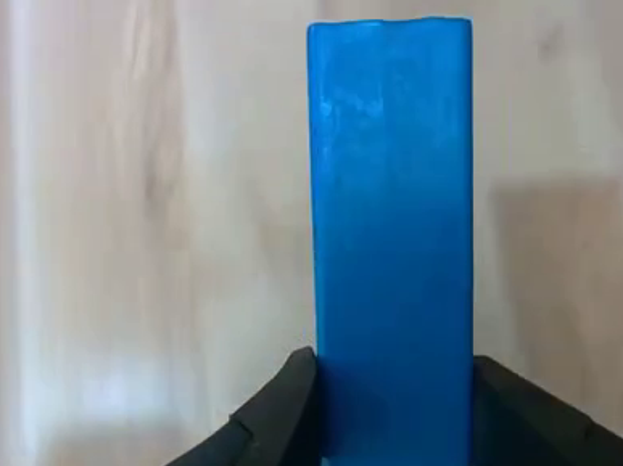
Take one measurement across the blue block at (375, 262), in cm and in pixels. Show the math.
Actual span ≈ 2.8 cm
Opposite edges: (316, 262), (470, 262)
Apparent span = 470 - 316 = 154 px
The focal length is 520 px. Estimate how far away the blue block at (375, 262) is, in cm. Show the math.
Depth = focal length · actual span / apparent span = 520 · 2.8 / 154 = 9.5 cm
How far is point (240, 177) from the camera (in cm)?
14.5
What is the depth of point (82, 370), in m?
0.129
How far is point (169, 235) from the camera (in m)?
0.139
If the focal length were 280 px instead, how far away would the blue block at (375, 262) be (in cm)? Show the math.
Depth = focal length · actual span / apparent span = 280 · 2.8 / 154 = 5.1 cm
